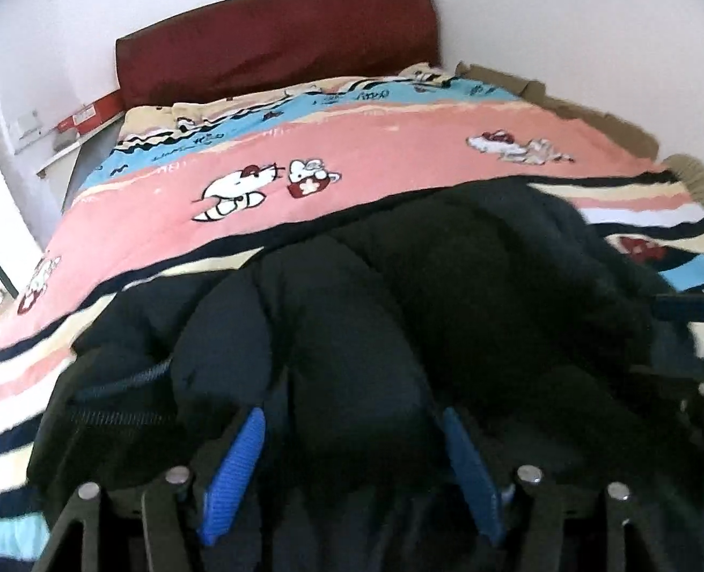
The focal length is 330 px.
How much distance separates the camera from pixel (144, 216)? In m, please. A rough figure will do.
0.50
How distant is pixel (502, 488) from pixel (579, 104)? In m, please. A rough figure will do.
1.12
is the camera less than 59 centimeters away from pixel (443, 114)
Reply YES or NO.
NO
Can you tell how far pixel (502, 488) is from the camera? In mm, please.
60
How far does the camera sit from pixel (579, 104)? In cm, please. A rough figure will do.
72
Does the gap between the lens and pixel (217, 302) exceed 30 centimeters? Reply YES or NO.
NO
